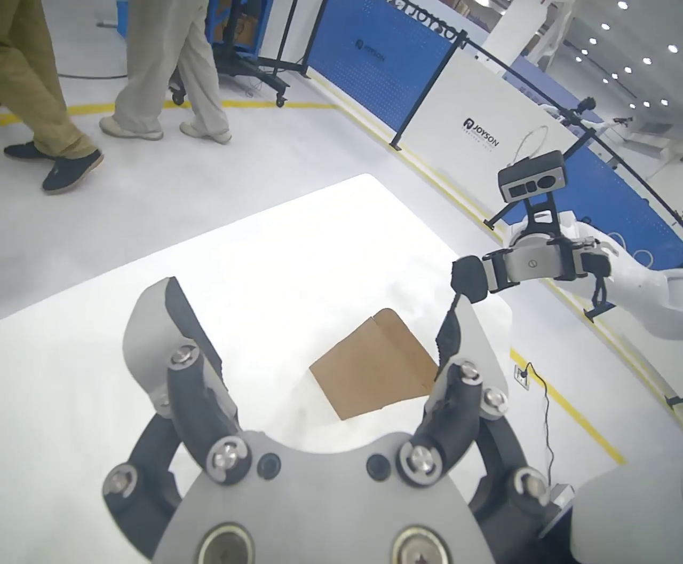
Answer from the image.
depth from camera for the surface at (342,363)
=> Around 289 mm.
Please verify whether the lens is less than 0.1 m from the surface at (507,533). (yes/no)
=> Yes.
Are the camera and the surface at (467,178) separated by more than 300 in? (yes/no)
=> No.
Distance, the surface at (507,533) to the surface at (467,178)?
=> Around 3362 mm.
